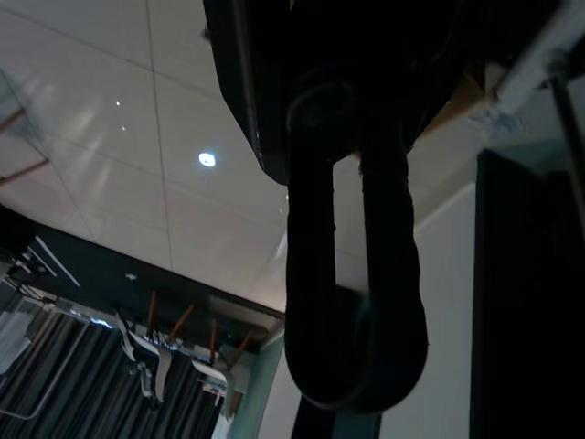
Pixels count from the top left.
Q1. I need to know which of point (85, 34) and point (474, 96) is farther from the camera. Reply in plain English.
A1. Between point (85, 34) and point (474, 96), the more distant from the lens is point (85, 34).

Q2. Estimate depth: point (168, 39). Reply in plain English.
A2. The distance from the camera to point (168, 39) is 34.9 inches.

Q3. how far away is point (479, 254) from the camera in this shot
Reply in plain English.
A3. The distance between the lens and point (479, 254) is 32.4 inches.

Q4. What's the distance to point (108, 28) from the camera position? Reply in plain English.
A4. Point (108, 28) appears at a camera distance of 35.5 inches.

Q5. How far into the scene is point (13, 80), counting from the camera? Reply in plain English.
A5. In camera coordinates, point (13, 80) has a depth of 45.6 inches.

